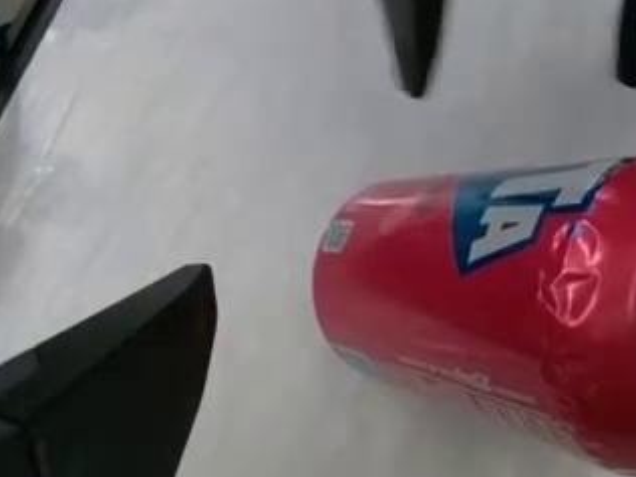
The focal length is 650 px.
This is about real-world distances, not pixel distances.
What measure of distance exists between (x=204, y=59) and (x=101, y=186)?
2.75 inches

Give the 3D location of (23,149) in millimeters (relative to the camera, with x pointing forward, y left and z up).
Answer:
(287, 125, 38)

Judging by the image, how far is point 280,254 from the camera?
0.827 feet

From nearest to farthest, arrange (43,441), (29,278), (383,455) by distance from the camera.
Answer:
(43,441) < (383,455) < (29,278)

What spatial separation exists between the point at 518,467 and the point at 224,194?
5.82 inches

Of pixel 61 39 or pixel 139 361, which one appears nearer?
pixel 139 361

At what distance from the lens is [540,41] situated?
0.262m

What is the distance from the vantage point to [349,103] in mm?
268

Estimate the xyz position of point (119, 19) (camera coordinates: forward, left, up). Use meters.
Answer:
(0.303, 0.091, 0.101)

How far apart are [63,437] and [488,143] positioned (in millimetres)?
213

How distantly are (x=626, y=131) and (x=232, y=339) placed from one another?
170 millimetres

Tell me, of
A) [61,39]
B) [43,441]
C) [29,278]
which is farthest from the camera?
[61,39]

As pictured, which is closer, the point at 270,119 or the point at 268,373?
the point at 268,373

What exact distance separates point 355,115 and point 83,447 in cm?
21.1

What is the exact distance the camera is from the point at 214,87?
0.282 metres

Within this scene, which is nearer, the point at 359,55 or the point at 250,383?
the point at 250,383

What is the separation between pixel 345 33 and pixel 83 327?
0.731 ft

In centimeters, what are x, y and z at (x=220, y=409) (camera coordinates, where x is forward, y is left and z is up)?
(23.7, 3.3, -6.0)

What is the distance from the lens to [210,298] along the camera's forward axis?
0.107 metres

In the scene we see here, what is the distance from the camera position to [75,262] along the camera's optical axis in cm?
26.5

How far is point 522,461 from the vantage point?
21.4cm

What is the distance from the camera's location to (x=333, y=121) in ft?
0.874

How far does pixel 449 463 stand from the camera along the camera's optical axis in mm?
218
